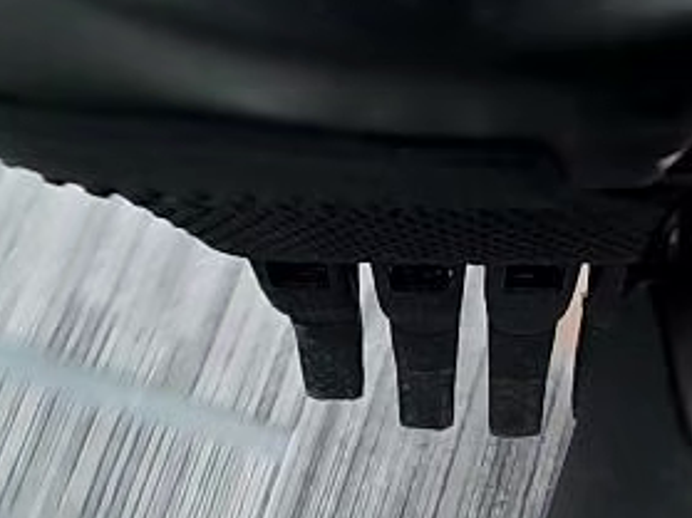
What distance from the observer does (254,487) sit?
1.779 feet

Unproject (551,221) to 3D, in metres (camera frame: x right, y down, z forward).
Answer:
(0.020, -0.004, 0.074)

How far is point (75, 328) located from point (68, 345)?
0.53 inches

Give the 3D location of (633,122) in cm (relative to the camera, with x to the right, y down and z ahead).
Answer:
(2.1, -1.0, 5.5)

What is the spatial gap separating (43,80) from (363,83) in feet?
0.07

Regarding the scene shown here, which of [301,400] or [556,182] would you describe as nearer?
[556,182]

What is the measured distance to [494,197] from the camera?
6.3cm

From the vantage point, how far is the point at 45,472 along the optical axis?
54.9 centimetres

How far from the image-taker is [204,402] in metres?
0.56

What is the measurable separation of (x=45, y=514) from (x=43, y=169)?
0.53m

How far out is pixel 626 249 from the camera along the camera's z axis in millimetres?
75

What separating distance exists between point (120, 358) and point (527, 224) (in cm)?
53.7

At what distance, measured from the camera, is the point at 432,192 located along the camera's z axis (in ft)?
0.21

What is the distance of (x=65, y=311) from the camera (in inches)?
23.18

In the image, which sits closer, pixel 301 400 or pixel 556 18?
pixel 556 18

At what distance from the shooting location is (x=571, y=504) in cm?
7.4

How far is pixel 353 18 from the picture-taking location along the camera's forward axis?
0.174 feet

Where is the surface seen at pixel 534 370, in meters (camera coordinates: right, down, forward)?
(0.035, 0.020, 0.134)

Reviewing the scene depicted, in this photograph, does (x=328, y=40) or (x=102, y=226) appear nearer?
(x=328, y=40)

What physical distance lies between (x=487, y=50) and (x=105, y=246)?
582 mm

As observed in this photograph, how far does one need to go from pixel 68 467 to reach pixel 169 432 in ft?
0.23
